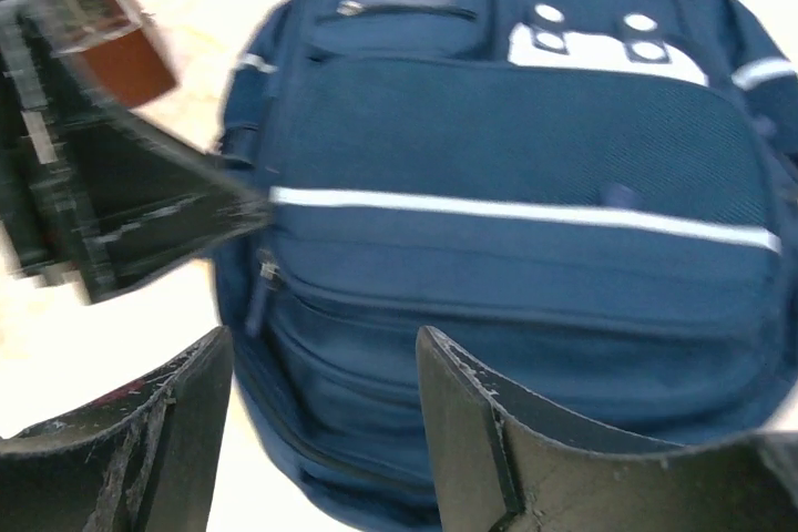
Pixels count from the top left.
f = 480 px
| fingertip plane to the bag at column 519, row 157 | 0.118 meters |
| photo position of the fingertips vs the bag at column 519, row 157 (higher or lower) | lower |
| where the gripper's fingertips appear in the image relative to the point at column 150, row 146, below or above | below |
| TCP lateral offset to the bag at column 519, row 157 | 0.096 meters to the right |
